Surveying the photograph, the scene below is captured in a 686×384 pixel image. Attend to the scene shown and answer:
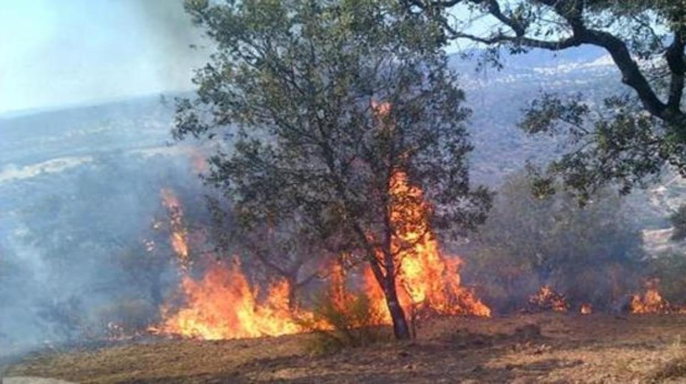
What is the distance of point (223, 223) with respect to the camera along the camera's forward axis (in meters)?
17.4

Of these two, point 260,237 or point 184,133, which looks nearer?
point 184,133

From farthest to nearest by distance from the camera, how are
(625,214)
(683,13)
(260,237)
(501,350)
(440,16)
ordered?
(625,214) > (260,237) > (501,350) > (440,16) > (683,13)

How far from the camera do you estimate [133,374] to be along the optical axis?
12484 millimetres

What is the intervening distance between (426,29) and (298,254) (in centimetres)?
1350

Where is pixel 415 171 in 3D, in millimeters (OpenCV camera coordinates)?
(1240, -354, 12312)

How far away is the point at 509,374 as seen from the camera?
9.49 meters

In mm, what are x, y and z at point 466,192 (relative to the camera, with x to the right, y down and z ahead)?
(2186, 5, 12711)

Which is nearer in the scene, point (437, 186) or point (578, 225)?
point (437, 186)

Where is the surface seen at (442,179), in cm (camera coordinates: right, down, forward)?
(175, -23, 1262)

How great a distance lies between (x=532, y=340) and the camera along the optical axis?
41.0ft

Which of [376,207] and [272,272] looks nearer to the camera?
[376,207]

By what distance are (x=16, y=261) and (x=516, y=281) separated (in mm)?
22929

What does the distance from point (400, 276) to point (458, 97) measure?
5.66m

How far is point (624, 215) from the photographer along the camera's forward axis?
3834 centimetres

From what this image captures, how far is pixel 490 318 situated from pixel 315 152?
7712 mm

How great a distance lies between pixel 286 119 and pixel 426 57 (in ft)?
7.81

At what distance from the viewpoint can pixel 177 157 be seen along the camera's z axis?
148 ft

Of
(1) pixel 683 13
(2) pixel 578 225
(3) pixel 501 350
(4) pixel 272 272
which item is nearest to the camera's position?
(1) pixel 683 13

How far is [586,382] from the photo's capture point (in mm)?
8461

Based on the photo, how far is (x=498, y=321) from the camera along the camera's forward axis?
54.6 ft

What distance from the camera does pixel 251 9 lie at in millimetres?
10906

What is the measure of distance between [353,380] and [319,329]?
134 inches
